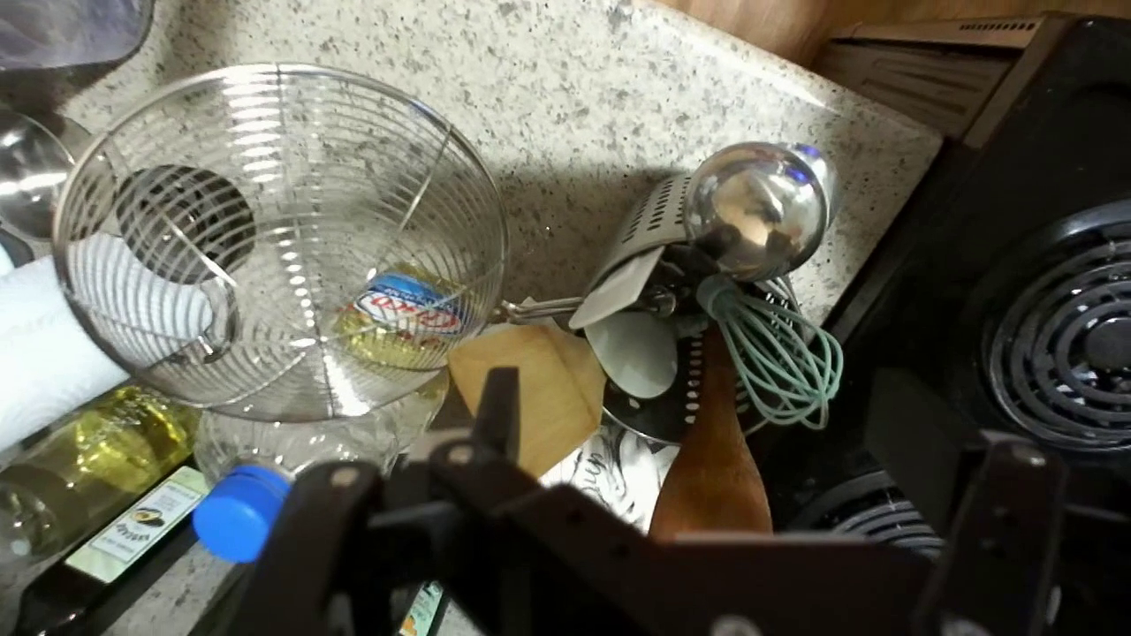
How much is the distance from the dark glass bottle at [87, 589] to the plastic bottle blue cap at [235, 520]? About 0.321m
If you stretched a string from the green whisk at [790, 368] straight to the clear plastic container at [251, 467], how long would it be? About 0.267m
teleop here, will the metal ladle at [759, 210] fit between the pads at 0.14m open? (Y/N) Y
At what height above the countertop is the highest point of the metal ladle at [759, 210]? About 0.221m
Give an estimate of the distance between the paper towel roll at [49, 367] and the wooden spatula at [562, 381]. About 0.391m
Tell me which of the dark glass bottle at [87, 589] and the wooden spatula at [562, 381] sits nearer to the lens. The wooden spatula
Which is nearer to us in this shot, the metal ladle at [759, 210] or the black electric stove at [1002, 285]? The metal ladle
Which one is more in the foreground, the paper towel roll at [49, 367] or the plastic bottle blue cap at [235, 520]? The plastic bottle blue cap
